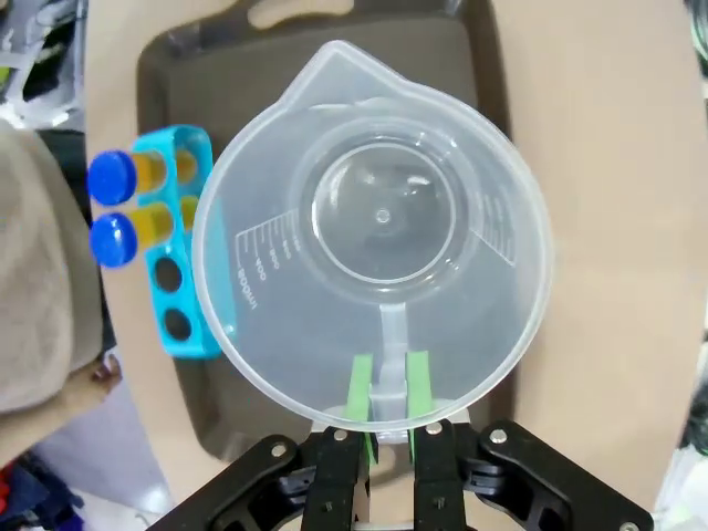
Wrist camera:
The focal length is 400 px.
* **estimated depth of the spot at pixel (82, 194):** 43.7 centimeters
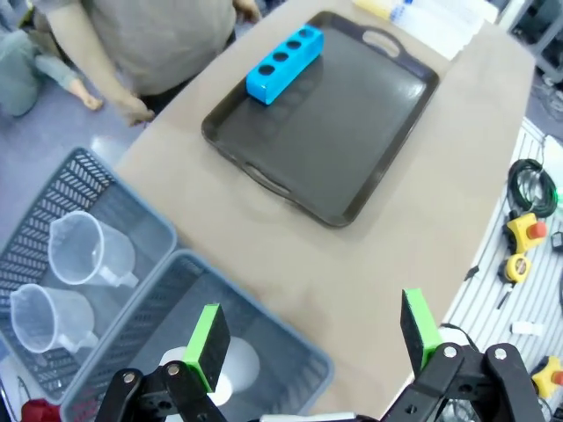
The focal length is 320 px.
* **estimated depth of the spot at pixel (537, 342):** 56.5 centimeters
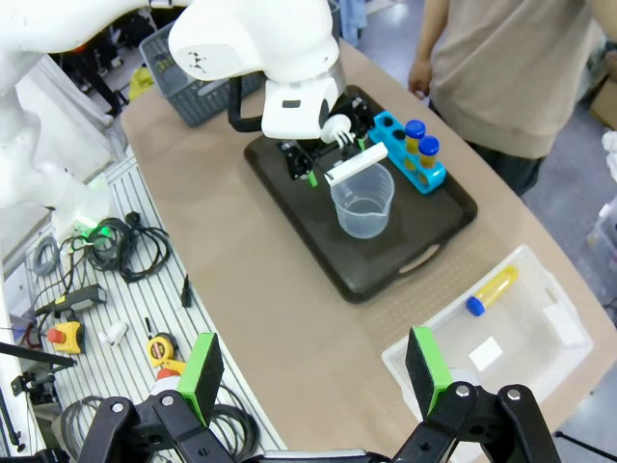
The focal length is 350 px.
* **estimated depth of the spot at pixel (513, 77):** 54.0 centimeters
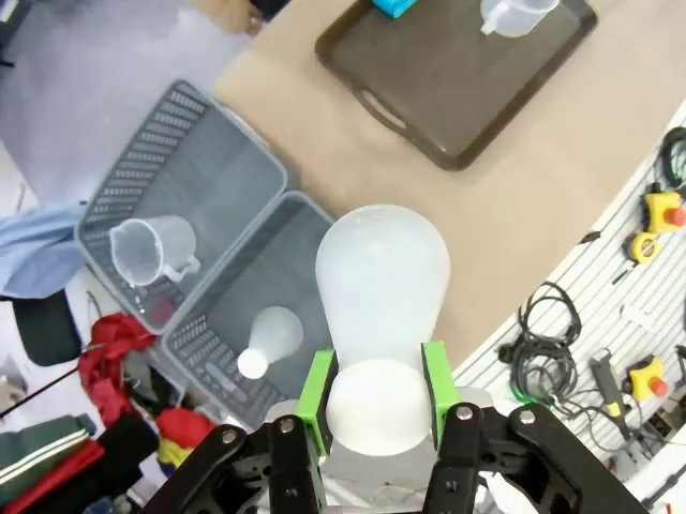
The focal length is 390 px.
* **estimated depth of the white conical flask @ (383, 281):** 18.2 centimeters
